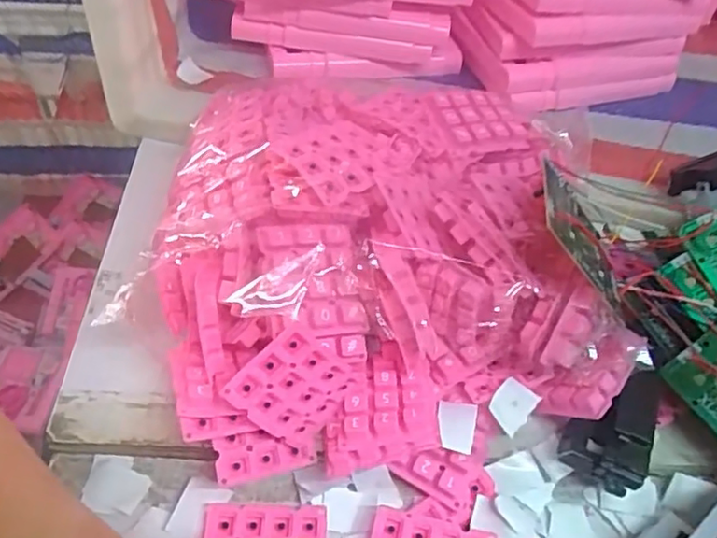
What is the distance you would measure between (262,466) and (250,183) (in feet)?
0.480

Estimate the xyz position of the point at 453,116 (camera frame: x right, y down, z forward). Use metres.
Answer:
(0.058, -0.094, 0.378)

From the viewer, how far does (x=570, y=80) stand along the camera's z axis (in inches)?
19.76

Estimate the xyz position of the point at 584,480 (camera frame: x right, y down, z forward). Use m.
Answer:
(0.127, 0.119, 0.347)

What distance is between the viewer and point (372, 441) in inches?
11.80

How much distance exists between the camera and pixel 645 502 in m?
0.339

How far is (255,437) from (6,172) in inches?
47.34

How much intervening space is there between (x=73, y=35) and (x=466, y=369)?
0.976 metres

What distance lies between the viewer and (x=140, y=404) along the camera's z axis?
1.083 ft

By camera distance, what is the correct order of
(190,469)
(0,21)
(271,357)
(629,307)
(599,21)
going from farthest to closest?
(0,21) → (599,21) → (629,307) → (190,469) → (271,357)

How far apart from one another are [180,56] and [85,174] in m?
0.891

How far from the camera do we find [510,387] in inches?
13.39

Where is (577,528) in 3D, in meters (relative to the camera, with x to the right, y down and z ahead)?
(0.116, 0.137, 0.328)

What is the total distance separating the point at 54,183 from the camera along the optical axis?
1.285m

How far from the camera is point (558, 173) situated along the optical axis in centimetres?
34.4

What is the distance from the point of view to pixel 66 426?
31.5cm

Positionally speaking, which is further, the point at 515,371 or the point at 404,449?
the point at 515,371

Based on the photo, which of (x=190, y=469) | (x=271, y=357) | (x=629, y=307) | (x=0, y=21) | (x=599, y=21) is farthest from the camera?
(x=0, y=21)

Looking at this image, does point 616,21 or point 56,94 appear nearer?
point 616,21

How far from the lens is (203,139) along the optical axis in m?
0.364

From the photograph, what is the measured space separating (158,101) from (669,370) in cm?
38.4

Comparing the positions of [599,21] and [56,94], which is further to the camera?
[56,94]

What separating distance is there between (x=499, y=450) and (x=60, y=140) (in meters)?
1.143
